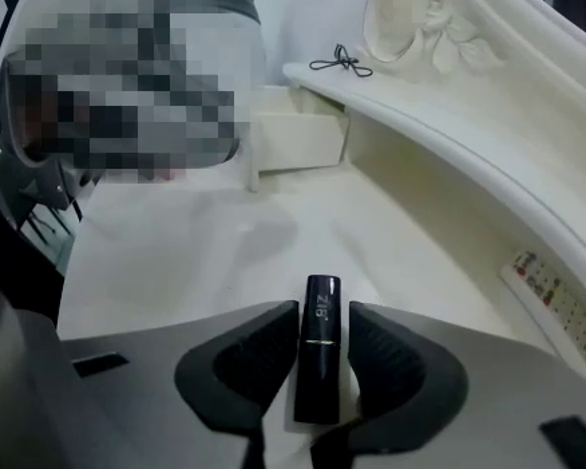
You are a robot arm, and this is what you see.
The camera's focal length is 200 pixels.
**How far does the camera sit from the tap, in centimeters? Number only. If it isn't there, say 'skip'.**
skip

**Can you estimate how far point column 285, row 19 is from point column 332, row 263, in centimeters? Number only.**
90

**Locate a black lipstick with one point. If it isn't there, say 'skip'.**
column 316, row 346

**From this vantage point, how far off is point column 408, row 190, in centimeters? Number only.**
19

